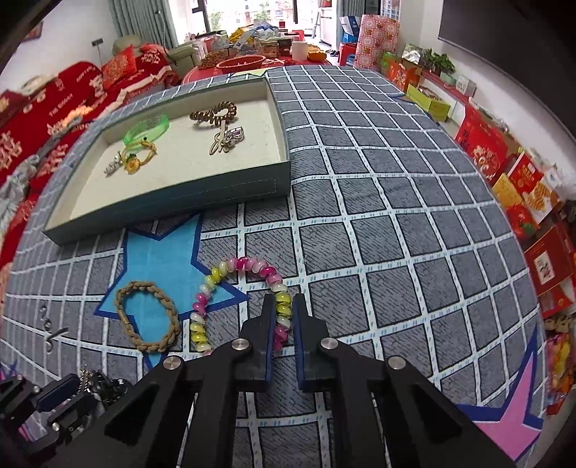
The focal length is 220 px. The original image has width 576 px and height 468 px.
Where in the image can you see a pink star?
(511, 406)

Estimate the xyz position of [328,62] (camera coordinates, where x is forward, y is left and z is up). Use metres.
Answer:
(0.735, -0.211, 0.833)

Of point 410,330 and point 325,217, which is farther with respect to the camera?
point 325,217

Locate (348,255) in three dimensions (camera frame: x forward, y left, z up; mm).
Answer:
(146, -45, -6)

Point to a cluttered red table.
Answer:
[252, 54]

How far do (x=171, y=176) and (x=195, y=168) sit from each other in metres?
0.027

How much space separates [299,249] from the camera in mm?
151

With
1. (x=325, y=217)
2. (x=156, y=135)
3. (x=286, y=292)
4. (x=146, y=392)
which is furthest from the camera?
(x=156, y=135)

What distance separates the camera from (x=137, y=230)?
169mm

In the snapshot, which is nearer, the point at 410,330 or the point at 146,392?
the point at 146,392

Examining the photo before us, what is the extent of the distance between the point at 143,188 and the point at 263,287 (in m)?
0.166

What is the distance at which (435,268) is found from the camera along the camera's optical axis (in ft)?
0.448

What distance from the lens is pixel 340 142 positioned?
0.209 metres

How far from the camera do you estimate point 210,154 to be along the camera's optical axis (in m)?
0.205

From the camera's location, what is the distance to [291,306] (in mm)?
130

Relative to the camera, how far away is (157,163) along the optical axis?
0.209 m

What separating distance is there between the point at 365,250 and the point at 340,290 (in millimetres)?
35

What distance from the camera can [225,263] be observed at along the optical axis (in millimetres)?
143

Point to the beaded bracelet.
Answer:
(238, 298)

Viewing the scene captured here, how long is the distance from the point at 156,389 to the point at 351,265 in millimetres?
129

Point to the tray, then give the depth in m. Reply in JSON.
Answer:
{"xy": [230, 194], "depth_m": 0.161}
